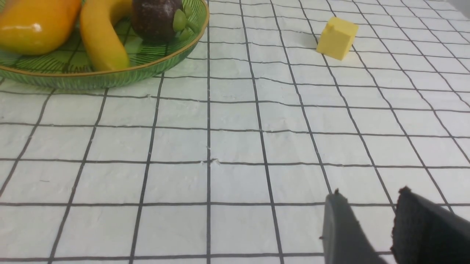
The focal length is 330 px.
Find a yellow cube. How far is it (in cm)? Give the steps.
Pixel: (337, 37)
Edge pixels: (330, 56), (344, 20)
Size in the image = √((344 − 330)² + (56 − 20)²) = 39 px
Physical size ≈ 4.5 cm
Depth = focal length × physical size ÷ size in the image = 330 × 4.5 ÷ 39 = 38.1 cm
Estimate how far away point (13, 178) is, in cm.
24.2
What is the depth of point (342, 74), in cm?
39.1
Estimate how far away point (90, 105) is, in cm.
30.5
